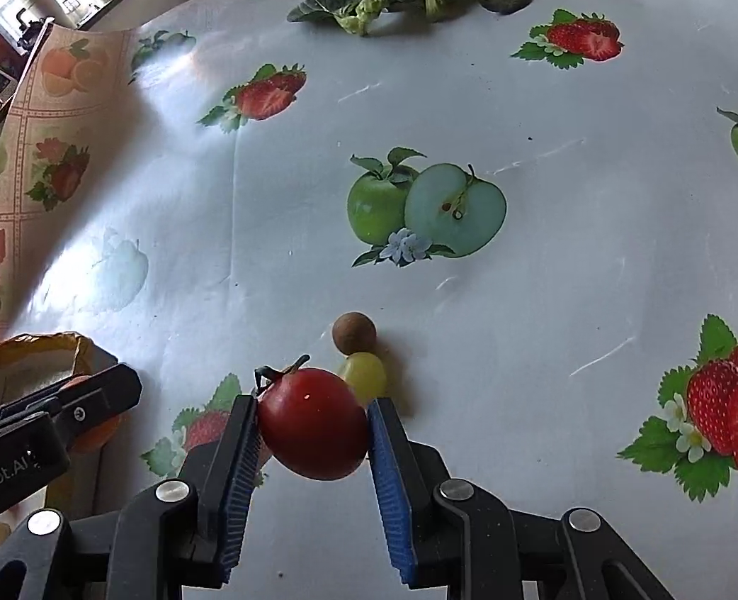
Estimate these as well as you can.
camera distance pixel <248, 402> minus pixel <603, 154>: -10.7 centimeters.
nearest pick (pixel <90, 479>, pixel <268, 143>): Pixel <90, 479>.
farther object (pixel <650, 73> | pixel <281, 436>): Pixel <650, 73>.
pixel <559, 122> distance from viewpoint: 23.6 centimeters.
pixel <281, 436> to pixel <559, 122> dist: 23.9 centimeters.
